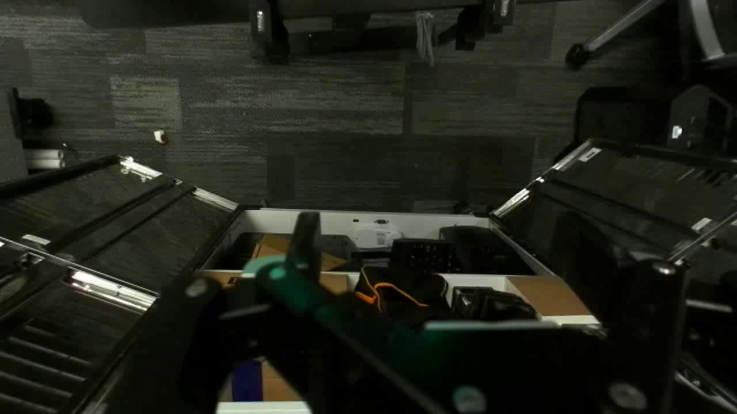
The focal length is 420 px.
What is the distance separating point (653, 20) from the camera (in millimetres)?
1330

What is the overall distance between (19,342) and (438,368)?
25.81 inches

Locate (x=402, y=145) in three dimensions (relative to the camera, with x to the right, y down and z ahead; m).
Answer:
(0.111, -0.211, 1.418)

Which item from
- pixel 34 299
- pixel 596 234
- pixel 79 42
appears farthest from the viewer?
pixel 79 42

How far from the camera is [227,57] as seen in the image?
135.5 centimetres

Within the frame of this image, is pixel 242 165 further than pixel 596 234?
Yes

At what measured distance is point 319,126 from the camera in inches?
55.16

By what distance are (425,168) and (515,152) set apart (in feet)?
1.011

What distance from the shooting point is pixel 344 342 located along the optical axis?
8.3cm

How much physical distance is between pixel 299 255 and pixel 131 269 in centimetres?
73.8

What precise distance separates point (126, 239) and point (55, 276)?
177 mm

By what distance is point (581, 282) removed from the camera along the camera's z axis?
0.462 feet

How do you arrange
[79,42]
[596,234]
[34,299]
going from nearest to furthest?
[596,234] < [34,299] < [79,42]

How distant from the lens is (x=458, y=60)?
4.477ft

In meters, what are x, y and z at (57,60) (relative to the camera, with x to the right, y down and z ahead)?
(-0.997, -0.473, 1.350)

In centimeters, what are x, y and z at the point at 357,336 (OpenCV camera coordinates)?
(-0.2, 2.5, 8.3)

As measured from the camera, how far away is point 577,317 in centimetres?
72.8

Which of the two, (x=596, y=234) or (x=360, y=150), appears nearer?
(x=596, y=234)

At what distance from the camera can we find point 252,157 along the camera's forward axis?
4.653ft

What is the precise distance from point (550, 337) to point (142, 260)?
0.827 metres

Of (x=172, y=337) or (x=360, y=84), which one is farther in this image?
(x=360, y=84)

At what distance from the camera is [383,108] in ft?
4.570

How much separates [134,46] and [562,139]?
1.427 meters
